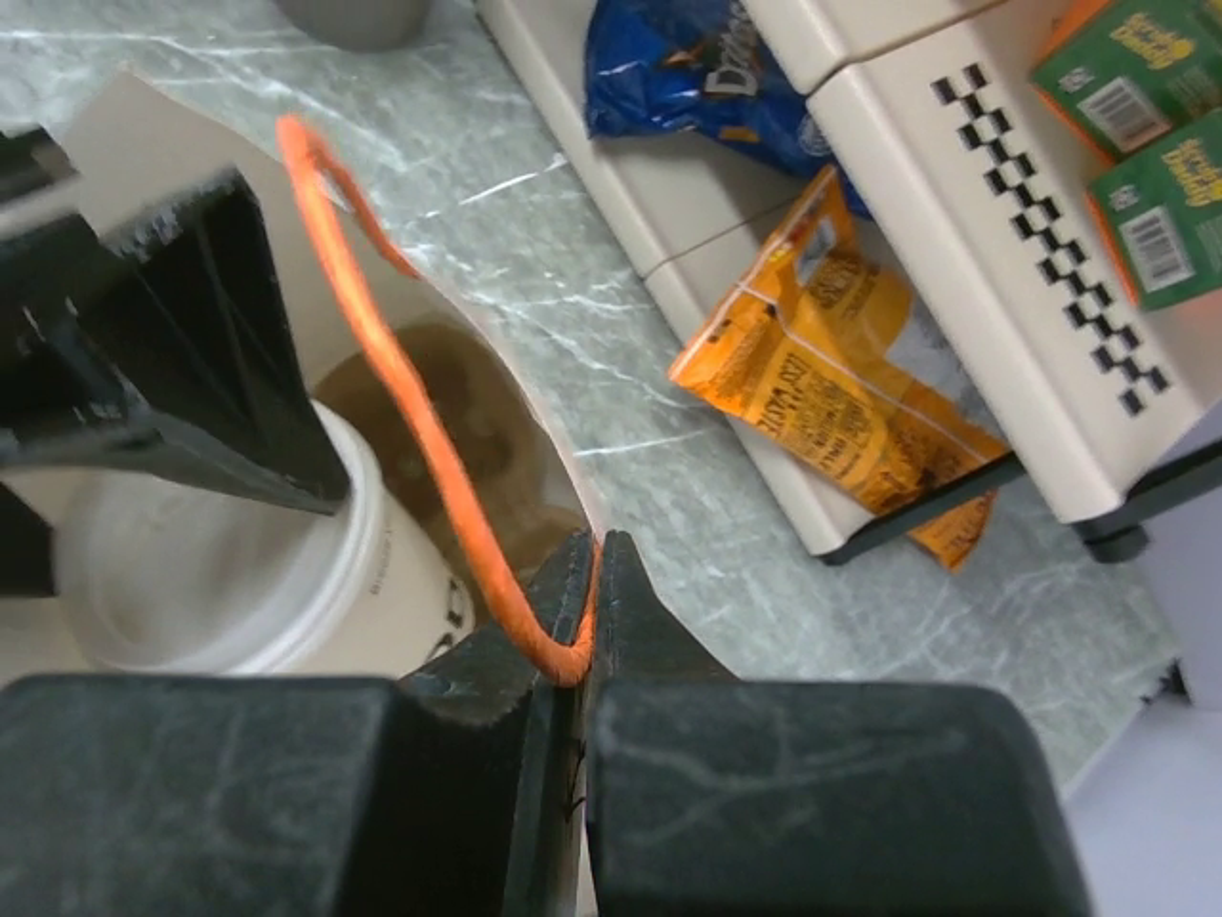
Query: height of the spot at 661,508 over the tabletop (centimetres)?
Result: 0.0
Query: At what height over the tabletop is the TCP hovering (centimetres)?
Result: 32.2
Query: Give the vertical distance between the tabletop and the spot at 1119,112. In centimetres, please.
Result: 24.9
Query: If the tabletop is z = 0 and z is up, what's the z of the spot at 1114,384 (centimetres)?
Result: 22.8
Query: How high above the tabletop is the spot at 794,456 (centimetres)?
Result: 3.4
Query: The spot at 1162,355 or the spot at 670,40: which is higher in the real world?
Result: spot at 1162,355
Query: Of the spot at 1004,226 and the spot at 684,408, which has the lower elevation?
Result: spot at 684,408
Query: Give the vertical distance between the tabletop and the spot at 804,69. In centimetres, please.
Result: 21.8
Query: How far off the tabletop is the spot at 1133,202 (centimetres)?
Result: 24.8
